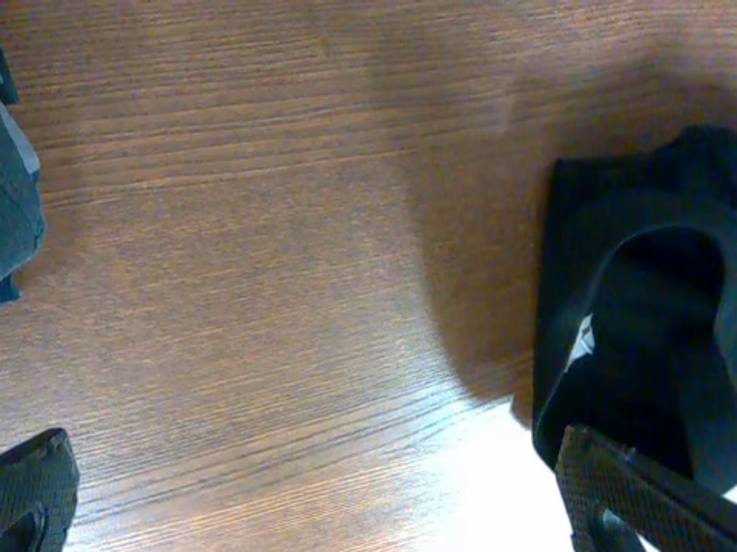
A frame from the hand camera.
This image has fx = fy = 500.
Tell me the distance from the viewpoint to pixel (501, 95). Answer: 27.6 cm
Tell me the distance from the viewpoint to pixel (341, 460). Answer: 28.7 cm
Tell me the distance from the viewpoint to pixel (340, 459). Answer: 28.6 cm
